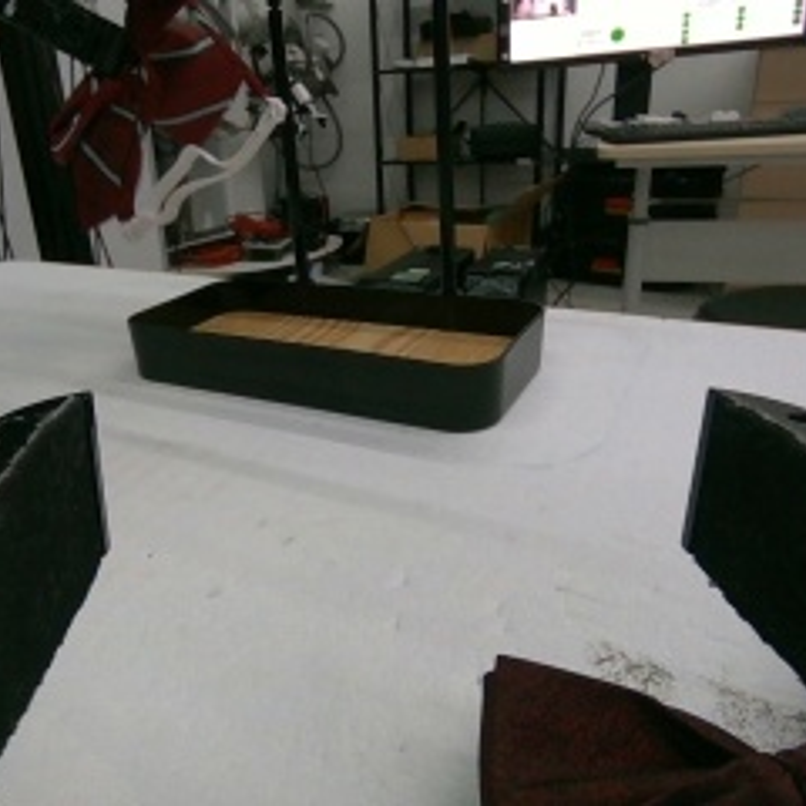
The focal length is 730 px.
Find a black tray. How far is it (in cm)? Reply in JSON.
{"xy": [424, 394], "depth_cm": 30.1}
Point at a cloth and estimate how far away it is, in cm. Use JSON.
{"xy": [589, 747], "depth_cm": 13.8}
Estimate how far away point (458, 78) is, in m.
3.061
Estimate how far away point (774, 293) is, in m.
1.163
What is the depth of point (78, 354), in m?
0.427
